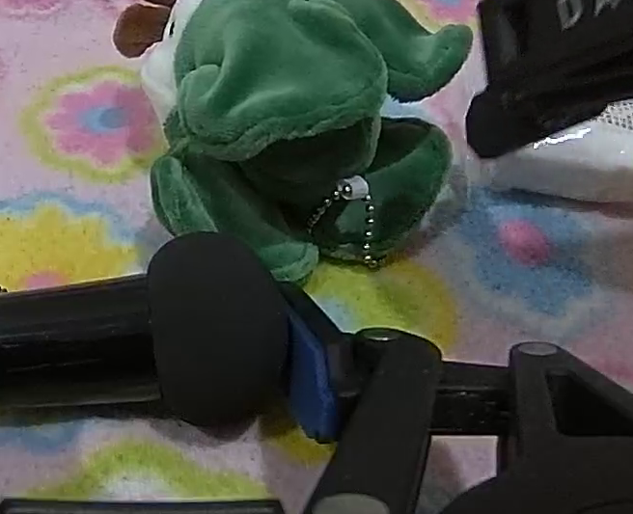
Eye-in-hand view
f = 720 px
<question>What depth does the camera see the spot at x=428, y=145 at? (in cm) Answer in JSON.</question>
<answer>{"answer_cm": 18.7}</answer>
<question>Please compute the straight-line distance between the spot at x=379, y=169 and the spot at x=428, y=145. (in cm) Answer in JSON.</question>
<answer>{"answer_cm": 1.8}</answer>
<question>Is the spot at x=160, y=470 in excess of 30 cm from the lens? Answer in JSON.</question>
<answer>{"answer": false}</answer>
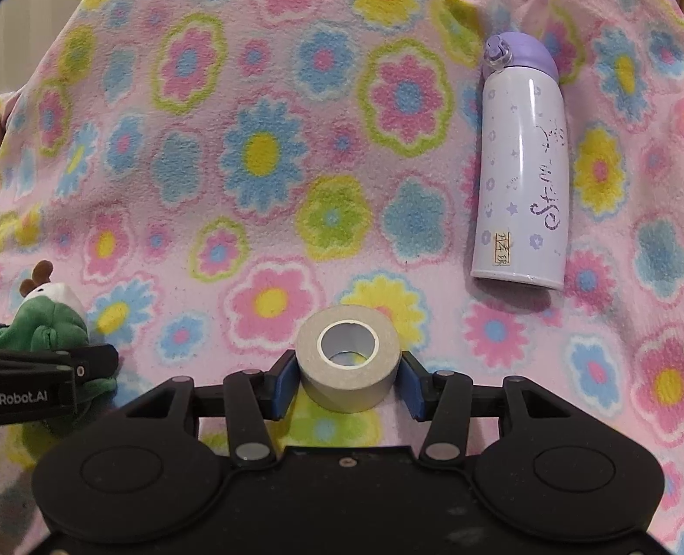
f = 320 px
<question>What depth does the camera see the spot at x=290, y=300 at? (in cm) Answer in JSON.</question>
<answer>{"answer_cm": 19.6}</answer>
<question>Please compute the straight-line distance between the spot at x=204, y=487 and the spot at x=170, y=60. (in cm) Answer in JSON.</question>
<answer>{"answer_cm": 27.1}</answer>
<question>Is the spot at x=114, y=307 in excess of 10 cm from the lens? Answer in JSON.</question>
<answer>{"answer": true}</answer>
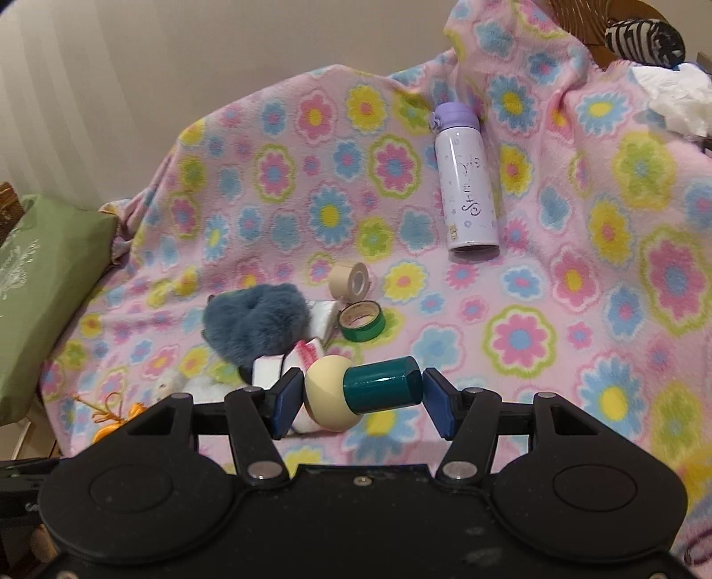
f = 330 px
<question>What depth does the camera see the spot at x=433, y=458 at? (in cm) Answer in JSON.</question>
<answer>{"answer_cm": 21.8}</answer>
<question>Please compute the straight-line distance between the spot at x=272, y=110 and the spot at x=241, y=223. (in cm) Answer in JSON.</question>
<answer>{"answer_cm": 16.9}</answer>
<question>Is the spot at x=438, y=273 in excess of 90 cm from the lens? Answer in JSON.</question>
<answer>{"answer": false}</answer>
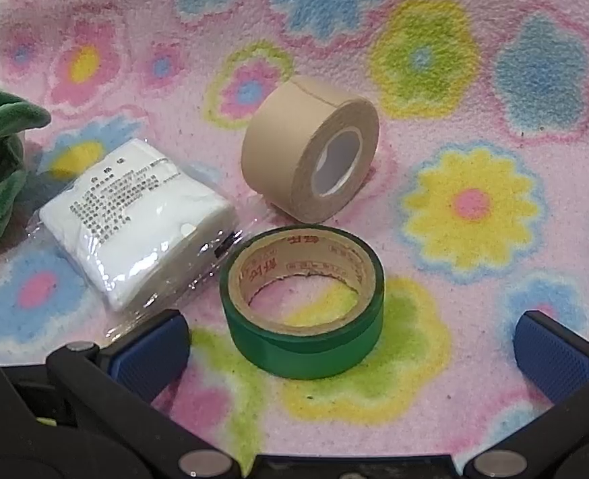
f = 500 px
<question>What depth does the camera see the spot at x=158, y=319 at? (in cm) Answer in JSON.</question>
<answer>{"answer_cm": 11.9}</answer>
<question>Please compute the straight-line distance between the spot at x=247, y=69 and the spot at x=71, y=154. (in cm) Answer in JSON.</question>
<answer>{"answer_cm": 9.8}</answer>
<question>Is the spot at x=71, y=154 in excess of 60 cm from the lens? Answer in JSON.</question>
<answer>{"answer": false}</answer>
